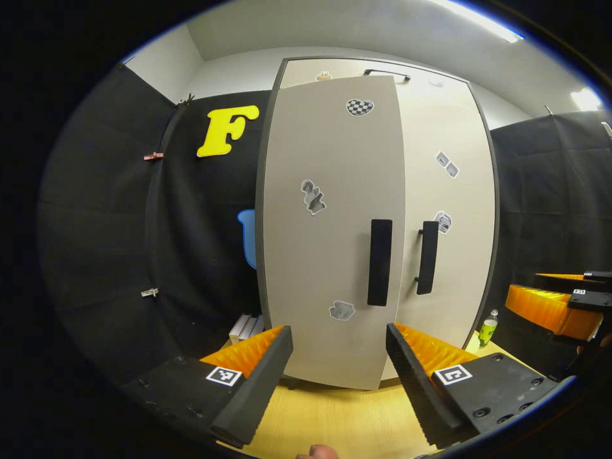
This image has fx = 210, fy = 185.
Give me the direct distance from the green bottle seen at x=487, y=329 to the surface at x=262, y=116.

Close to 1436 mm.

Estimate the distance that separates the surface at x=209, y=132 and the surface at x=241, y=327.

993 mm or so.

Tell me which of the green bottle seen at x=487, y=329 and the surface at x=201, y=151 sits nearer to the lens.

The green bottle seen at x=487, y=329 is closest.

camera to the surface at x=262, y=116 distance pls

The surface at x=262, y=116 sits about 888 mm away.

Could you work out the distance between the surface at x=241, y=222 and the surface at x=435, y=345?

904 mm or so.

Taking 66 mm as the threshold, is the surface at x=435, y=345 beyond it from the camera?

Yes.

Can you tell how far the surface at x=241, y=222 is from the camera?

Close to 903 mm.

